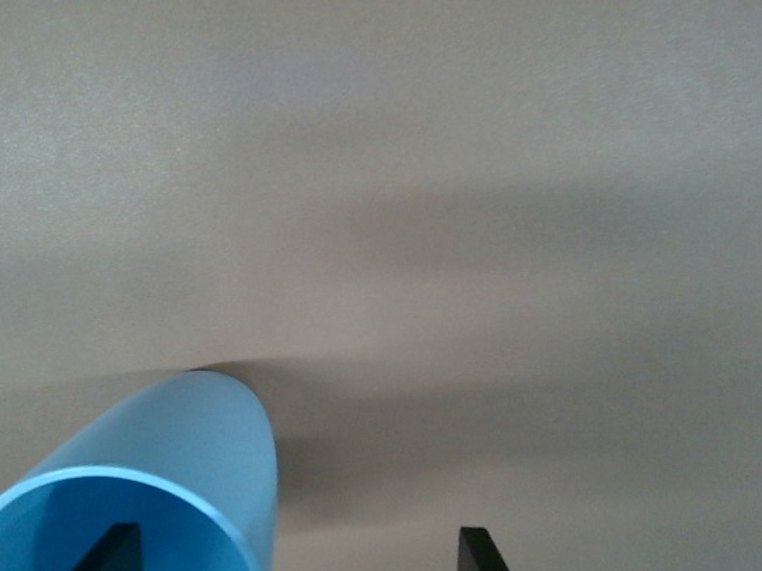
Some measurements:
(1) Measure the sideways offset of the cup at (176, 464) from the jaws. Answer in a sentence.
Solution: The lateral shift required before the jaws line up with the cup at (176, 464) is 3 centimeters to the left.
